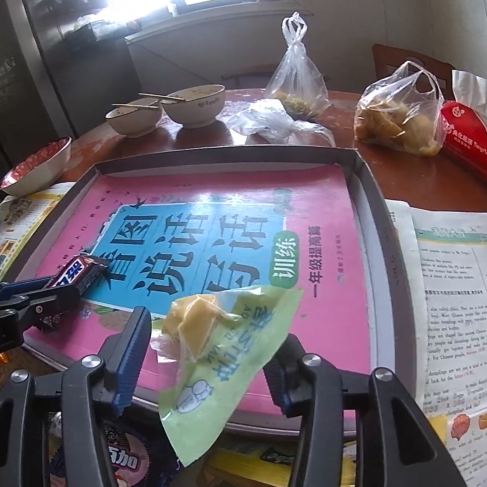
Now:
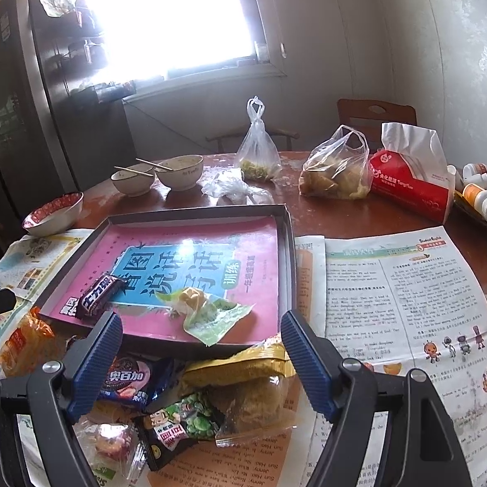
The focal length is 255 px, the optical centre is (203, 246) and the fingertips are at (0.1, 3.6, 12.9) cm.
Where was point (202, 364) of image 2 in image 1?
[238, 469]
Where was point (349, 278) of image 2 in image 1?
[445, 274]
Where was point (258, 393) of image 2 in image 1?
out of view
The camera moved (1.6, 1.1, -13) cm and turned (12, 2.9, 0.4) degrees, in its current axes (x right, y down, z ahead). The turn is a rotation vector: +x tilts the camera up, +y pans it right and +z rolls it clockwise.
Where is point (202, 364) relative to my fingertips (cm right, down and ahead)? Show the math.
Match in image 1: (238, 469)
Lens distortion: too large to triangulate
Depth by eye ≈ 18.2 cm
Right of the camera ≈ 0.0 cm
Down from the camera ≈ 9.2 cm
Offset = (right, down, depth) - fingertips = (0.0, 9.2, 18.2) - (0.1, 3.6, 12.9) = (-0.1, 5.6, 5.3) cm
Would closing now pinch that exact spot? no
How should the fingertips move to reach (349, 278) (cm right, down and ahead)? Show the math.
Match in image 1: (445, 274)
Lens distortion: too large to triangulate
Depth by eye ≈ 26.5 cm
Right of the camera ≈ 17.3 cm
Down from the camera ≈ 3.8 cm
Offset = (right, down, depth) - fingertips = (17.3, 3.8, 26.5) - (0.1, 3.6, 12.9) = (17.2, 0.2, 13.6) cm
Would closing now pinch that exact spot? no
